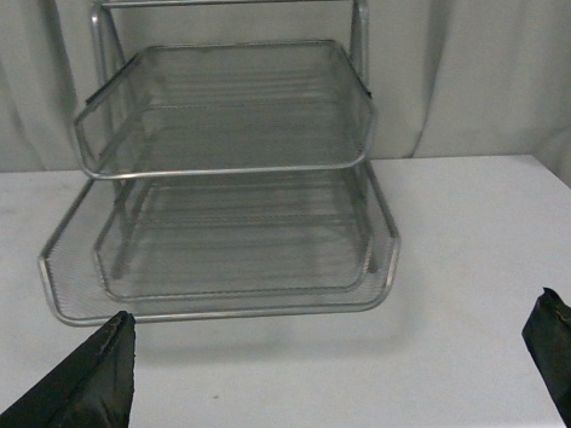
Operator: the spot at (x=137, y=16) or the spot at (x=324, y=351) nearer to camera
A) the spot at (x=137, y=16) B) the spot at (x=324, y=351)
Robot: B)
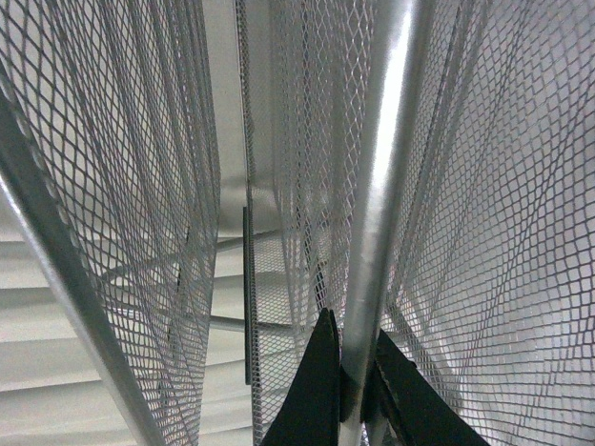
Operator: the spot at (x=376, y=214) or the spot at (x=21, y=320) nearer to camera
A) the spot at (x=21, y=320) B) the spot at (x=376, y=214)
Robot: B)
